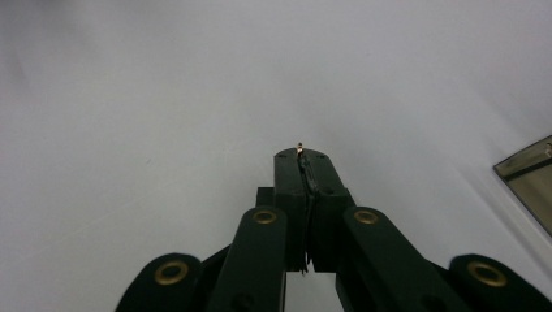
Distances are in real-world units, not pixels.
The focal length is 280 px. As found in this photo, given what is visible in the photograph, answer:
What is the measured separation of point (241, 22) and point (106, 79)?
0.084 m

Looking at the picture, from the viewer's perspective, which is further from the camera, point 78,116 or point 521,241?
point 78,116

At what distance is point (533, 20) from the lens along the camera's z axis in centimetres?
17.0

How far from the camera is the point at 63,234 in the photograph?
125 mm

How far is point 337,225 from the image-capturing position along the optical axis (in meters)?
0.077

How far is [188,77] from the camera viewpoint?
15.6 centimetres

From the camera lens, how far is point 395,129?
143mm

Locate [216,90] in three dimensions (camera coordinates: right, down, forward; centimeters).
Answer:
(-3.2, -3.5, 15.3)

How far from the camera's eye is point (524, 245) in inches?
4.81

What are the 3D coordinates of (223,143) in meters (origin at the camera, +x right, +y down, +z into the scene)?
(-0.026, -0.006, 0.141)

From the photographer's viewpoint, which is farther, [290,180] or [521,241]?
[521,241]

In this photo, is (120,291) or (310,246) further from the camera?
(120,291)

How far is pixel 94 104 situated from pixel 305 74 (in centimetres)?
11.5

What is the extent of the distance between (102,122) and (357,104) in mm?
134

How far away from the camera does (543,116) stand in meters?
0.145

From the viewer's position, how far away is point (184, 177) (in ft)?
0.442

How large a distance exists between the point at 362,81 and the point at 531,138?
0.088m

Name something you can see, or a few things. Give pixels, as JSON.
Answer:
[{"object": "tiny brass pin", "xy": [300, 148]}]
